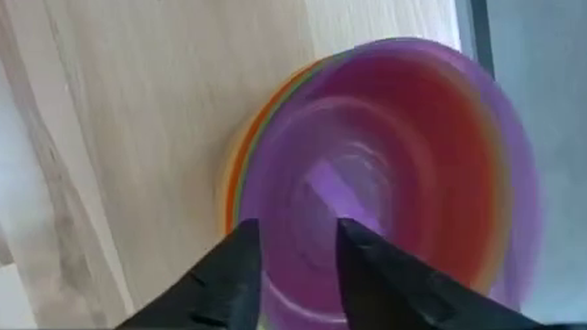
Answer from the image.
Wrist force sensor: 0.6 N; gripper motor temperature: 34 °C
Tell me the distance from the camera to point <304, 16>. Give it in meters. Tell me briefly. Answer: The range from the camera to point <304, 16> is 0.201 meters.
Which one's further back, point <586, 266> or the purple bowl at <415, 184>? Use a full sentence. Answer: Measured from the camera, the farther of point <586, 266> and the purple bowl at <415, 184> is point <586, 266>.
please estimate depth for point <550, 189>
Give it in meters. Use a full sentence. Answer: Seen from the camera, point <550, 189> lies at a depth of 1.777 meters.
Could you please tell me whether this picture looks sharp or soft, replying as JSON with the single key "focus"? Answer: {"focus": "soft"}
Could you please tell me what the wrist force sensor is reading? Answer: 0.6 N
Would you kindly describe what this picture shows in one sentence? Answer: A stack of colourful nested bowls with a purple one on top sits on a pale wood-grain surface, with two dark gripper fingers reaching in from the bottom edge.
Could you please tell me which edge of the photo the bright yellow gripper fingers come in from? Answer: The bottom edge, but they're dark, not yellow.
